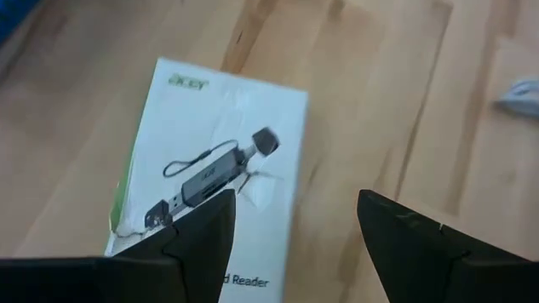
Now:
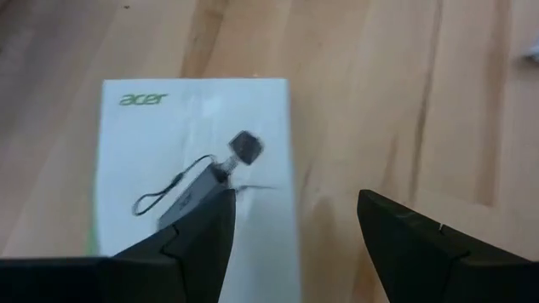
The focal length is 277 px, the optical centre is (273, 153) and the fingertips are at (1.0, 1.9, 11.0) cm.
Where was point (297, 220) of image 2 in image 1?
[295, 211]
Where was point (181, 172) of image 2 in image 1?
[209, 149]
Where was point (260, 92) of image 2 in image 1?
[285, 97]
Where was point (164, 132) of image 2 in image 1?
[201, 114]
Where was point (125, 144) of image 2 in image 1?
[166, 117]
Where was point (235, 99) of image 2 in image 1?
[264, 99]
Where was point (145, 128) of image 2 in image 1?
[185, 108]
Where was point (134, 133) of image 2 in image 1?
[175, 109]
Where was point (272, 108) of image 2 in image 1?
[292, 113]
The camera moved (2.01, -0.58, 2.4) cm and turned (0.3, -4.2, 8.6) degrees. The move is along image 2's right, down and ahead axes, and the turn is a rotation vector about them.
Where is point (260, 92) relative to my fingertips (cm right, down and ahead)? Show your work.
Match in image 1: (285, 97)
Lens distortion: small
Corrected for the turn = (285, 97) rotated by (-0.3, 4.2, -8.6) degrees = (297, 96)
Parallax in x = 297 - 260 = 37 px
Pixels from centre = 297 - 273 = 24 px
Depth = (focal length * move right - pixels from centre * move ahead) / parallax = (277 * 2.01 - 24 * 2.4) / 37 = (556.77 - 57.6) / 37 = 499.17 / 37 = 13.5 cm
Right of the camera = (x - centre x) * depth / focal length = (260 - 273) * 13.5 / 277 = -0.6 cm
Down from the camera = (y - centre y) * depth / focal length = (92 - 153) * 13.5 / 277 = -3.0 cm
Offset = (right, down, depth) - fingertips = (-0.6, -3.0, 13.5) - (1.0, 1.9, 11.0) = (-1.6, -4.9, 2.5) cm
Between the fingers? no
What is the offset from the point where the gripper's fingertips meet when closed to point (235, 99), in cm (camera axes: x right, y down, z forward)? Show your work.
Match in image 1: (264, 99)
Lens distortion: small
Corrected for the turn = (264, 99) rotated by (-0.3, 4.2, -8.6) degrees = (276, 101)
Parallax in x = 276 - 235 = 41 px
Pixels from centre = 276 - 273 = 3 px
Depth = (focal length * move right - pixels from centre * move ahead) / parallax = (277 * 2.01 - 3 * 2.4) / 41 = (556.77 - 7.2) / 41 = 549.57 / 41 = 13.4 cm
Right of the camera = (x - centre x) * depth / focal length = (235 - 273) * 13.4 / 277 = -1.8 cm
Down from the camera = (y - centre y) * depth / focal length = (99 - 153) * 13.4 / 277 = -2.6 cm
Offset = (right, down, depth) - fingertips = (-1.8, -2.6, 13.4) - (1.0, 1.9, 11.0) = (-2.8, -4.5, 2.4) cm
Between the fingers? no
